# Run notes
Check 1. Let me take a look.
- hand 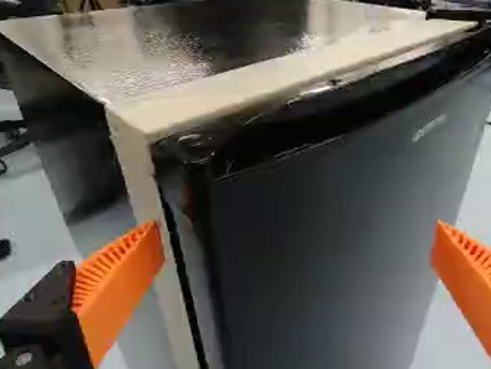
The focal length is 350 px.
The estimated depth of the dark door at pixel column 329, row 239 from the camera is 0.24m.
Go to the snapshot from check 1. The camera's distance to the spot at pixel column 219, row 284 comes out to 0.19m.
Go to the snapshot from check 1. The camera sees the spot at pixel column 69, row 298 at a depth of 0.14m.
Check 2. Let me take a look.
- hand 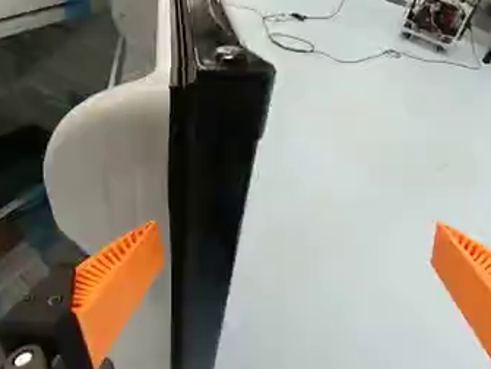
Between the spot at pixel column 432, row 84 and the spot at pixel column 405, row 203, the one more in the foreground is the spot at pixel column 405, row 203.
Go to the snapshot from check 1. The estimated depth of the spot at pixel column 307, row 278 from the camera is 0.25m.
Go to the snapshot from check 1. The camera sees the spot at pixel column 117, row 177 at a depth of 0.23m.
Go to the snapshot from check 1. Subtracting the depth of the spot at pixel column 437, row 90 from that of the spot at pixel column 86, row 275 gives -0.11m.
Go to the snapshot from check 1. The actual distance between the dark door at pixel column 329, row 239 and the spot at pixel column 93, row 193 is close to 0.20m.
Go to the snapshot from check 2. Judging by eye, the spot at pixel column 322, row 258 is 1.05m from the camera.
